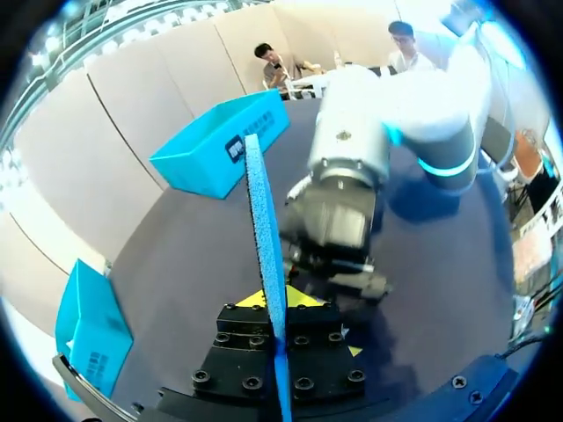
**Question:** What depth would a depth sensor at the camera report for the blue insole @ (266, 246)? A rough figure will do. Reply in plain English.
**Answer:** It's 8 cm away.

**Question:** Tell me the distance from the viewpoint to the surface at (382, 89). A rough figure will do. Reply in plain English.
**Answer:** Its depth is about 16 cm.

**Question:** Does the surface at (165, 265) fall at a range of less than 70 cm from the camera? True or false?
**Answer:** True

